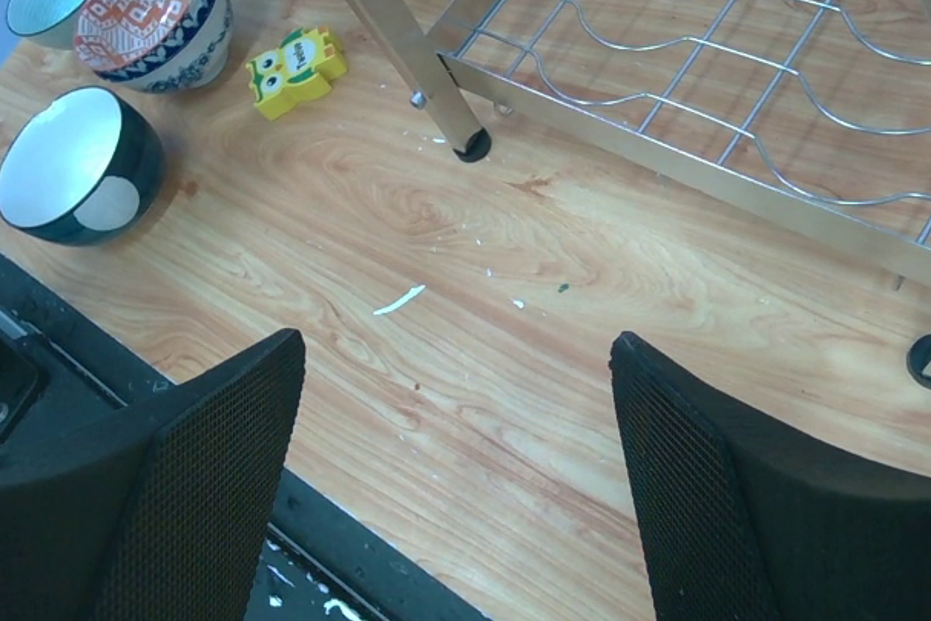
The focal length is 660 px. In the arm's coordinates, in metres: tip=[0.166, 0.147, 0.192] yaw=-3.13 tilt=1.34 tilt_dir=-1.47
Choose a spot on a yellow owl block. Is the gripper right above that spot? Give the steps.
Yellow owl block: at (295, 71)
Going straight down, the gripper lands at: (607, 465)
Gap right in the picture ≈ -0.194 m
Gap up in the picture ≈ 0.272 m
Picture right, in the arm's axes = (cos(yaw), sin(yaw)) = (cos(-3.13), sin(-3.13)) = (-1.000, -0.012)
Picture up, in the arm's axes = (-sin(yaw), cos(yaw)) = (0.012, -1.000)
Move = gap right * picture right + gap up * picture up = -0.194 * (-1.000, -0.012) + 0.272 * (0.012, -1.000) = (0.197, -0.270) m
New position = tip + move = (0.166, 0.147) + (0.197, -0.270) = (0.363, -0.123) m
Distance to move = sqrt(0.197^2 + (-0.270)^2) = 0.334 m
Lined up (within 0.02 m)? 0.334 >= 0.02, so no
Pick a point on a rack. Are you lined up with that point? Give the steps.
Rack: at (743, 39)
Going straight down, the gripper lands at: (607, 465)
Gap right in the picture ≈ 0.095 m
Gap up in the picture ≈ 0.224 m
Picture right, in the arm's axes = (cos(yaw), sin(yaw)) = (cos(-3.13), sin(-3.13)) = (-1.000, -0.012)
Picture up, in the arm's axes = (-sin(yaw), cos(yaw)) = (0.012, -1.000)
Move = gap right * picture right + gap up * picture up = 0.095 * (-1.000, -0.012) + 0.224 * (0.012, -1.000) = (-0.092, -0.225) m
New position = tip + move = (0.166, 0.147) + (-0.092, -0.225) = (0.074, -0.078) m
Distance to move = sqrt((-0.092)^2 + (-0.225)^2) = 0.243 m
Lined up (within 0.02 m)? 0.243 >= 0.02, so no
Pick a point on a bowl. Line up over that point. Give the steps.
Bowl: at (78, 178)
Going straight down, the gripper lands at: (607, 465)
Gap right in the picture ≈ -0.335 m
Gap up in the picture ≈ 0.195 m
Picture right, in the arm's axes = (cos(yaw), sin(yaw)) = (cos(-3.13), sin(-3.13)) = (-1.000, -0.012)
Picture up, in the arm's axes = (-sin(yaw), cos(yaw)) = (0.012, -1.000)
Move = gap right * picture right + gap up * picture up = -0.335 * (-1.000, -0.012) + 0.195 * (0.012, -1.000) = (0.337, -0.191) m
New position = tip + move = (0.166, 0.147) + (0.337, -0.191) = (0.503, -0.044) m
Distance to move = sqrt(0.337^2 + (-0.191)^2) = 0.387 m
Lined up before moving (within 0.02 m)? 0.387 >= 0.02, so no
